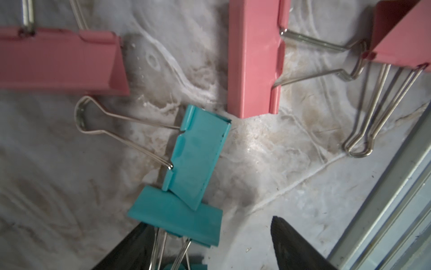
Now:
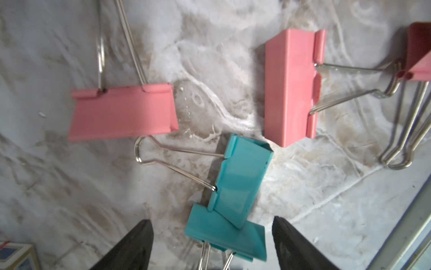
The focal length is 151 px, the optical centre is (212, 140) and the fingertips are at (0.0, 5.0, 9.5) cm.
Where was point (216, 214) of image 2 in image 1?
[171, 195]
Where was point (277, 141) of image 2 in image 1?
[237, 114]
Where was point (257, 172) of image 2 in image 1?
[214, 147]
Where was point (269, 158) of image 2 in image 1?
[227, 130]
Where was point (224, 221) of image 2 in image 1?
[180, 204]
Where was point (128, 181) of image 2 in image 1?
[69, 153]
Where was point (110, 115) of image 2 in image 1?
[35, 61]
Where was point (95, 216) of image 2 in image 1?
[29, 192]
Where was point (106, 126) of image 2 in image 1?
[29, 74]
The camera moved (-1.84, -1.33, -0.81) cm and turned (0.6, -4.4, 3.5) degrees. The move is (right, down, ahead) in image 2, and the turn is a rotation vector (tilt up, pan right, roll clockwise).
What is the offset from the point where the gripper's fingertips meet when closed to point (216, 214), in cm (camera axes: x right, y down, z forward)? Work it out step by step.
Match in image 1: (171, 195)
Lens distortion: small
With the camera's turn undone = (171, 195) rotated by (-0.6, 4.4, -3.5) degrees = (186, 198)
Parallax in x = 186 − 216 = -30 px
Pixels from centre = 186 − 212 = -26 px
Depth = (focal length × move right − pixels from centre × move ahead) ÷ parallax = (151 × (-1.84) − (-26) × (-0.81)) ÷ (-30) = (-277.84 − 21.06) ÷ (-30) = -298.9 ÷ (-30) = 10.0 cm
Right of the camera ≈ 0.3 cm
Down from the camera ≈ 4.5 cm
Offset = (right, down, depth) − fingertips = (0.3, 4.5, 10.0) − (0.0, 5.0, 9.5) = (0.3, -0.5, 0.5) cm
Between the fingers? maybe
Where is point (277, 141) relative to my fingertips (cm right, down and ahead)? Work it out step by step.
Match in image 1: (237, 114)
Lens distortion: small
With the camera's turn undone = (237, 114) rotated by (-0.6, 4.4, -3.5) degrees = (247, 113)
Parallax in x = 247 − 277 = -30 px
Pixels from centre = 247 − 212 = 35 px
Depth = (focal length × move right − pixels from centre × move ahead) ÷ parallax = (151 × (-1.84) − 35 × (-0.81)) ÷ (-30) = (-277.84 − (-28.35)) ÷ (-30) = -249.49 ÷ (-30) = 8.3 cm
Right of the camera = (x − centre x) × depth ÷ focal length = (277 − 212) × 8.3 ÷ 151 = 3.6 cm
Down from the camera = (y − centre y) × depth ÷ focal length = (141 − 140) × 8.3 ÷ 151 = 0.1 cm
Offset = (right, down, depth) − fingertips = (3.6, 0.1, 8.3) − (0.0, 5.0, 9.5) = (3.6, -4.9, -1.2) cm
Between the fingers? no
